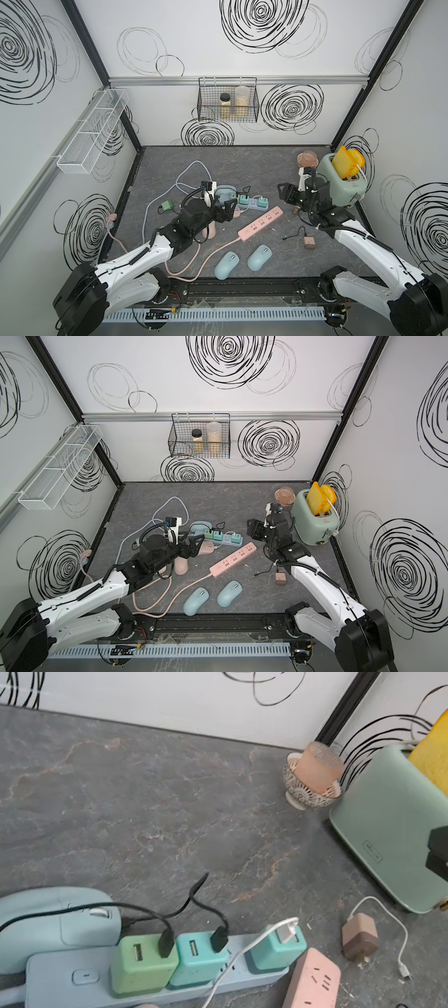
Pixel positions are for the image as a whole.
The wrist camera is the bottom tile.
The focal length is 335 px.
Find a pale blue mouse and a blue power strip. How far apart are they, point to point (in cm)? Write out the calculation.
Pale blue mouse: at (40, 925), depth ≈ 25.3 cm
Blue power strip: at (71, 992), depth ≈ 24.1 cm
Difference in the image plane ≈ 5.2 cm
Depth difference = 25.3 − 24.1 = 1.2 cm
Total distance = √(difference in the image plane² + depth difference²) = √(5.2² + 1.2²) = 5.3 cm
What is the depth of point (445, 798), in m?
0.474
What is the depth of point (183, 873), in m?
0.394
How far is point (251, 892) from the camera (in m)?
0.425
